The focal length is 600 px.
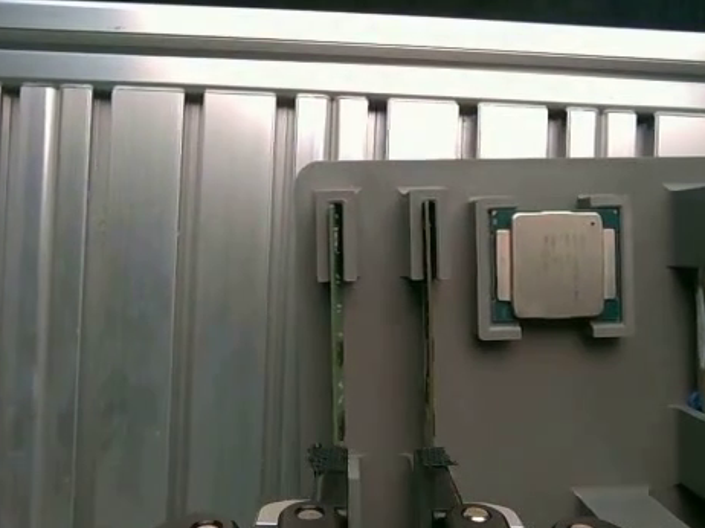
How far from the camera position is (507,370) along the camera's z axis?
255mm

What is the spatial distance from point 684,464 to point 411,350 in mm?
125

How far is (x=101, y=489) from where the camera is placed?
0.849 ft

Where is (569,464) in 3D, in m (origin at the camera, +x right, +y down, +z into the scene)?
(0.092, 0.085, 0.259)

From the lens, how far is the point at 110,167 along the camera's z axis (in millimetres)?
257

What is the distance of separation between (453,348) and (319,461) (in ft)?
0.409

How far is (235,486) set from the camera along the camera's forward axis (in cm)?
26.0

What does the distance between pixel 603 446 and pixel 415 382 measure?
86mm

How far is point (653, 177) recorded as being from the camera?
0.258 m

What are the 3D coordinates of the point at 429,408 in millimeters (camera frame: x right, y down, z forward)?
(31, 58, 244)

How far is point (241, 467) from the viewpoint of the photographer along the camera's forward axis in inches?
10.25

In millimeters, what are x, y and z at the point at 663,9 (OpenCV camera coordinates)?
(605, -495, 1138)

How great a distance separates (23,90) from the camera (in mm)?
254

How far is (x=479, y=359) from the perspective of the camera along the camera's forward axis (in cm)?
25.5

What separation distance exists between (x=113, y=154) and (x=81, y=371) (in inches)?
3.70

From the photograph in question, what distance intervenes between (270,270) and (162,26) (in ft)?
0.380

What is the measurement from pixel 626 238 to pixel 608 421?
79 millimetres

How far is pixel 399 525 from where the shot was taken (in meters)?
0.254
